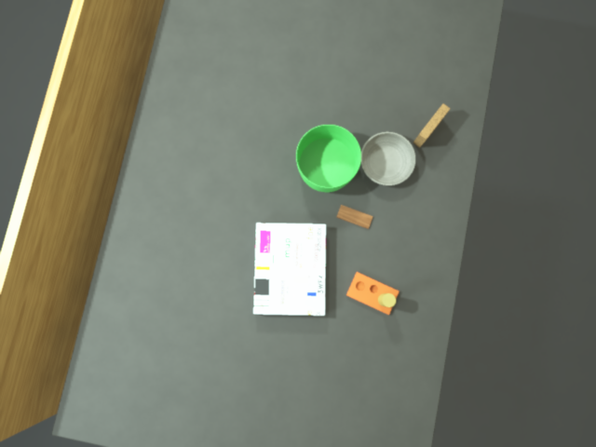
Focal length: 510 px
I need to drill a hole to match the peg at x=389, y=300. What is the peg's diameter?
Around 2.9cm

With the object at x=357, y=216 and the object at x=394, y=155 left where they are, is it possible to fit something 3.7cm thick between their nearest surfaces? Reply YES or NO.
YES

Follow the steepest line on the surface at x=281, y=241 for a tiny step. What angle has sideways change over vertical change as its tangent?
Around 90 deg

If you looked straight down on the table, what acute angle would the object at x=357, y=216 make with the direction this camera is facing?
Around 70 deg

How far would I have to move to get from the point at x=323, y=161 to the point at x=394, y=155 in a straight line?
Around 16.7cm

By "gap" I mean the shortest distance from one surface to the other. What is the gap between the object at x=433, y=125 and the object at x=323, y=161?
Around 14.0cm

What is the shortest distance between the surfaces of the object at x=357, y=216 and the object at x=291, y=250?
Around 3.4cm

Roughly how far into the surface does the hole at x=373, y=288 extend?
Around 0.9cm

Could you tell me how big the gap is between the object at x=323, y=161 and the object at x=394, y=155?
Around 0.8cm

